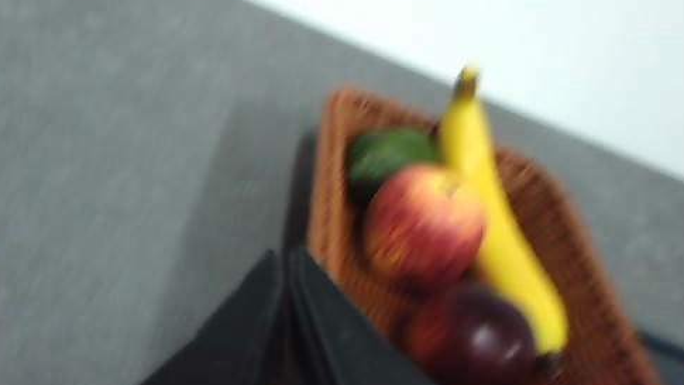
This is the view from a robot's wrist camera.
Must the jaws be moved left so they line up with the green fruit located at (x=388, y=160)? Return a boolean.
false
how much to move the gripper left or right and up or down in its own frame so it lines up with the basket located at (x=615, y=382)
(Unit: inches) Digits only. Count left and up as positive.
[-6.7, -7.1]
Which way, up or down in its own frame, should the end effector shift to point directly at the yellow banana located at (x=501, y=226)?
down
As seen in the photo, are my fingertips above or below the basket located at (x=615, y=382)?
above
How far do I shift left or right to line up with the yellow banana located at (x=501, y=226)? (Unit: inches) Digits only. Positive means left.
-5.4
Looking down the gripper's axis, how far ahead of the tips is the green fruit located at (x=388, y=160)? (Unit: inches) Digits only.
11.0
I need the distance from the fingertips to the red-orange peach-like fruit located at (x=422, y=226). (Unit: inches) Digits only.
9.9
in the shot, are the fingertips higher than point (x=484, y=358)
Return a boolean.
true
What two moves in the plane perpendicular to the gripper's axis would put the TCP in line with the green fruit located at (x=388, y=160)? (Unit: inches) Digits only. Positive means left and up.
[-2.6, -4.2]
